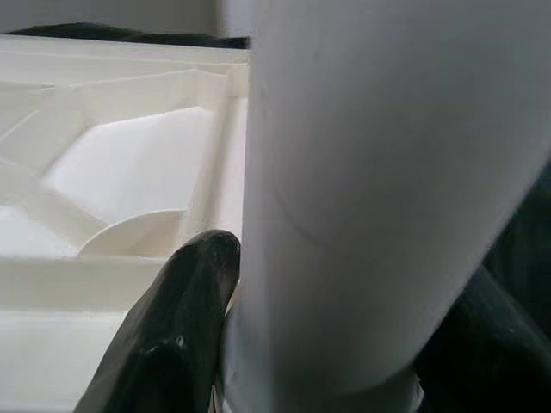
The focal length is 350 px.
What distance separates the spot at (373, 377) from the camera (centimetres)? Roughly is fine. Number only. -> 6
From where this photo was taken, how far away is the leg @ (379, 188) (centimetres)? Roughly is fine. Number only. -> 5
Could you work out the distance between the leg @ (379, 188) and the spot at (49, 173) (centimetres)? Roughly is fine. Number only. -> 27
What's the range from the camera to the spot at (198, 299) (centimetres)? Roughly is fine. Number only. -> 6
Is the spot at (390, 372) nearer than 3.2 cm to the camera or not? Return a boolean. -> False
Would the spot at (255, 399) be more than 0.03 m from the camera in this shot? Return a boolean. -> True
